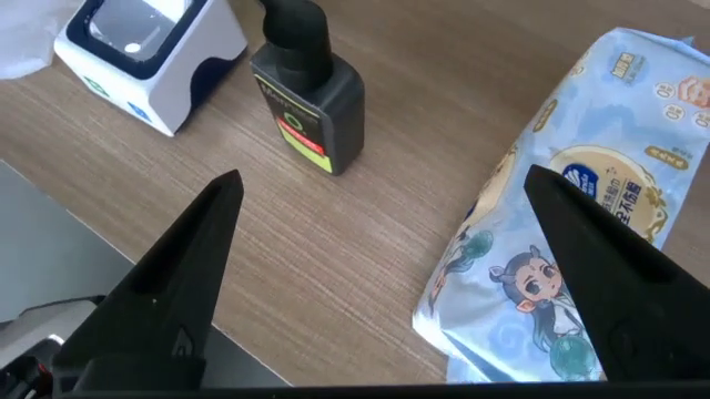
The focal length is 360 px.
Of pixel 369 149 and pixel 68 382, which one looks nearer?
pixel 68 382

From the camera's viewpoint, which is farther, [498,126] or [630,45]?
[498,126]

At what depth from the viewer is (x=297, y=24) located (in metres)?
0.179

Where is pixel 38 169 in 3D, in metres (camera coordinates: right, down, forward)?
(-0.260, -0.025, 0.297)

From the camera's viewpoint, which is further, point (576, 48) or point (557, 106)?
point (576, 48)

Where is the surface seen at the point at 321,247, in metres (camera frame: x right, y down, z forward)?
(-0.025, 0.038, 0.281)

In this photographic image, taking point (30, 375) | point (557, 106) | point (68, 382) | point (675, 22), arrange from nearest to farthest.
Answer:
point (68, 382), point (557, 106), point (675, 22), point (30, 375)

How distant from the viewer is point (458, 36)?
331mm

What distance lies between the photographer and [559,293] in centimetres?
16.4

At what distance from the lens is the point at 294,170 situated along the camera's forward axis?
0.978 feet

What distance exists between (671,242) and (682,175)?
13.0 centimetres

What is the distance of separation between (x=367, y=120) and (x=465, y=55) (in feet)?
0.357

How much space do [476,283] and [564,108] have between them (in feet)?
0.368

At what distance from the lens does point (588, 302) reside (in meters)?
0.093

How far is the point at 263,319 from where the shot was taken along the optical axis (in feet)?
0.876

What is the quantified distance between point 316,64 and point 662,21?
0.337 meters

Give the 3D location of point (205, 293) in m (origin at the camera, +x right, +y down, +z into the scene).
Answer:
(-0.038, 0.024, 0.093)

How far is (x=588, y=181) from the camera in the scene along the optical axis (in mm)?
184

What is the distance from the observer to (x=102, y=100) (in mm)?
313

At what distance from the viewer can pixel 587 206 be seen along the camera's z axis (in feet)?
0.327

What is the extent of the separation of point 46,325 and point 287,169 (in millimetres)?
801

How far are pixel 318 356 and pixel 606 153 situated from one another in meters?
0.220

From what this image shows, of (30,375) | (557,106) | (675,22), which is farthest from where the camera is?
(30,375)
